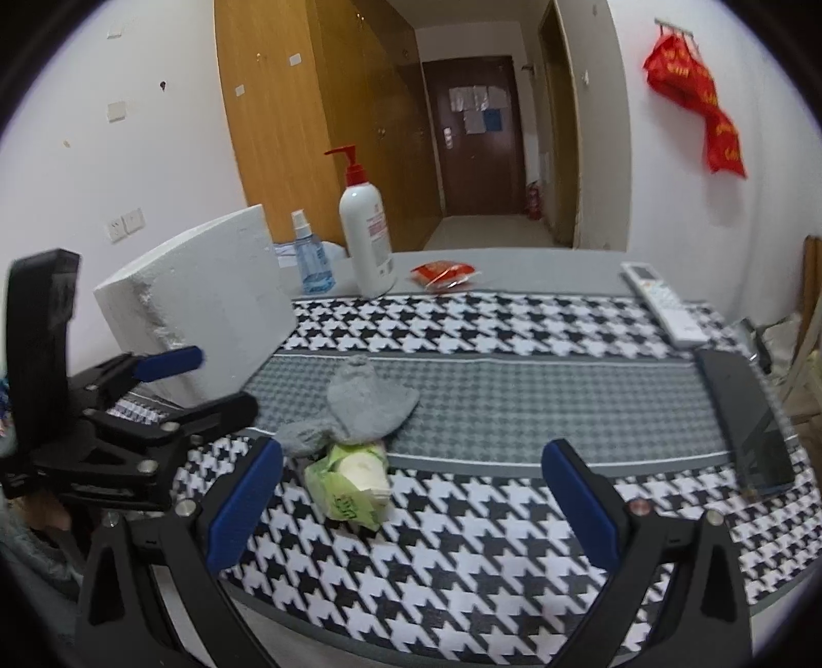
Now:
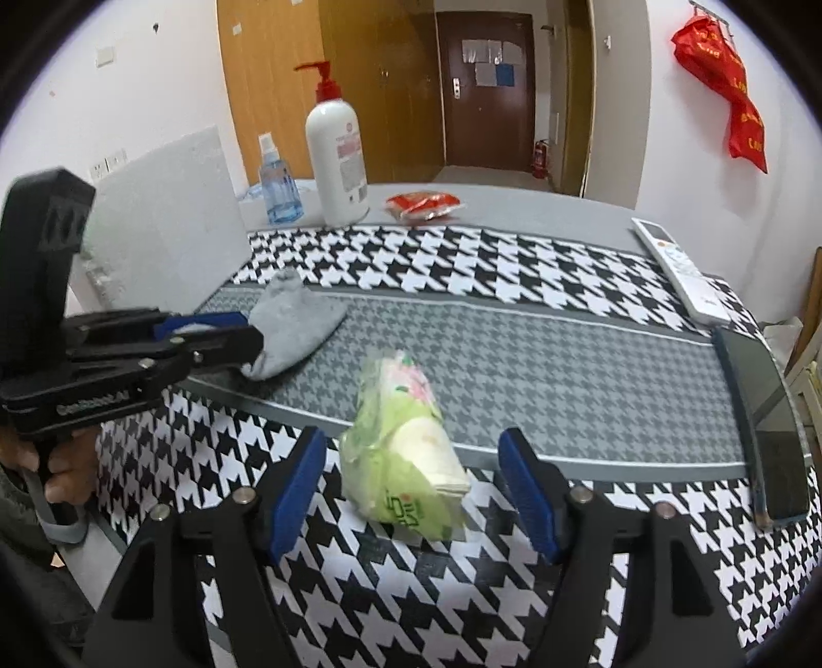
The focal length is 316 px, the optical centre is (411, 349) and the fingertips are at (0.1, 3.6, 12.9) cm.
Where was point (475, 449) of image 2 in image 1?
[514, 465]
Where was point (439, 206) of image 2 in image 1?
[458, 275]
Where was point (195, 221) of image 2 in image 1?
[250, 295]
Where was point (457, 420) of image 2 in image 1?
[498, 447]
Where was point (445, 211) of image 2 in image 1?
[464, 280]
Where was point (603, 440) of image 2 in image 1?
[606, 449]
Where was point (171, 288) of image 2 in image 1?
[233, 353]
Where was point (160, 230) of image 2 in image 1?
[221, 303]
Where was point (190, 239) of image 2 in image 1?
[244, 308]
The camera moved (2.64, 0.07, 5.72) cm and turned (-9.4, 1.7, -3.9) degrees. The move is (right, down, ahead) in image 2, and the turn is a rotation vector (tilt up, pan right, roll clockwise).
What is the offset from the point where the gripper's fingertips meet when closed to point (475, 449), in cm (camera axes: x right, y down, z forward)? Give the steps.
Match in image 1: (514, 465)
Lens distortion: too large to triangulate
Depth ≈ 14.0 cm
Right of the camera ≈ 3.0 cm
Down from the camera ≈ 4.7 cm
From the fingertips = (right, down, depth) − fingertips = (3.0, 4.7, 14.0) − (0.1, 3.6, 12.9) = (2.9, 1.1, 1.1) cm
Would the fingertips close on that exact spot? maybe
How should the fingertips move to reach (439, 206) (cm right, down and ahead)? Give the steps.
Match in image 1: (458, 275)
Lens distortion: small
Corrected for the turn = (458, 275) rotated by (9.4, -1.7, 3.9) degrees = (458, 221)
Shift in x = 458 − 439 = 19 px
Pixels from centre = 458 − 411 = 47 px
Depth = (focal length × move right − pixels from centre × move ahead) ÷ shift = (316 × 2.64 − 47 × 5.72) ÷ 19 = (834.24 − 268.84) ÷ 19 = 565.4 ÷ 19 = 29.8 cm
Right of the camera ≈ 2.9 cm
Down from the camera ≈ -14.6 cm
From the fingertips = (right, down, depth) − fingertips = (2.9, -14.6, 29.8) − (0.1, 3.6, 12.9) = (2.8, -18.2, 16.9) cm
Would the fingertips close on that exact spot? no
